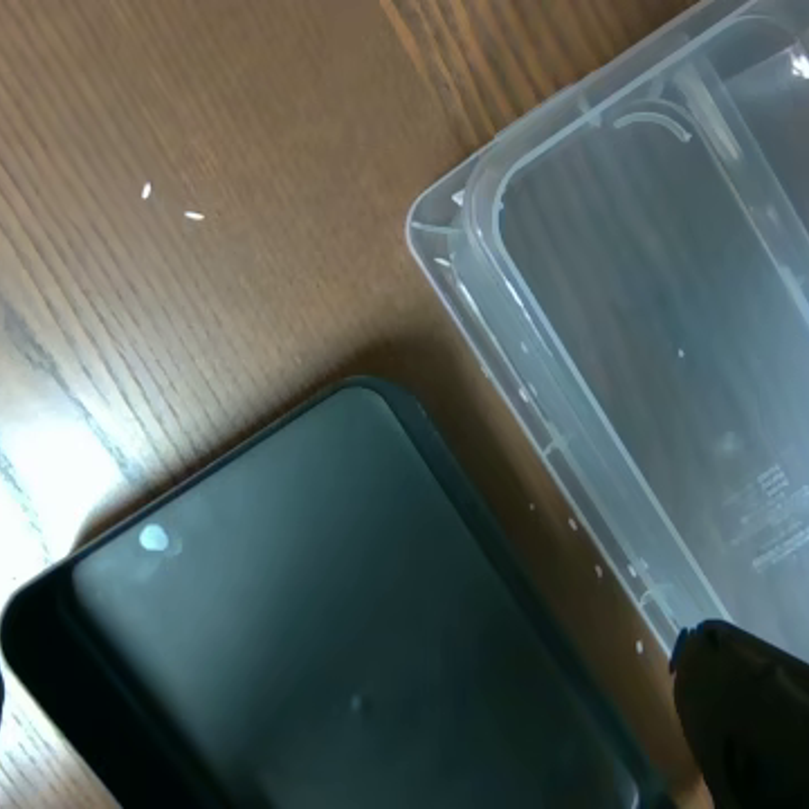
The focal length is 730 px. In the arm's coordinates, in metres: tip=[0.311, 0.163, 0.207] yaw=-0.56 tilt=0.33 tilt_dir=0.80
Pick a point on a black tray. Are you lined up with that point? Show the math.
Black tray: at (326, 641)
Going straight down, the gripper lands at: (293, 417)
Offset right in the image ≈ 0.015 m
Offset up in the image ≈ -0.103 m
Image right, in the arm's axes = (cos(yaw), sin(yaw)) = (cos(-0.56), sin(-0.56)) = (0.847, -0.531)
Image up, in the arm's axes = (-sin(yaw), cos(yaw)) = (0.531, 0.847)
Move = offset right * image right + offset up * image up = 0.015 * (0.847, -0.531) + (-0.103) * (0.531, 0.847) = (-0.042, -0.095) m
Target = tip + move = (0.311, 0.163) + (-0.042, -0.095) = (0.269, 0.068) m
Distance to move = sqrt((-0.042)^2 + (-0.095)^2) = 0.104 m
Lined up (within 0.02 m)? 0.104 >= 0.02, so no
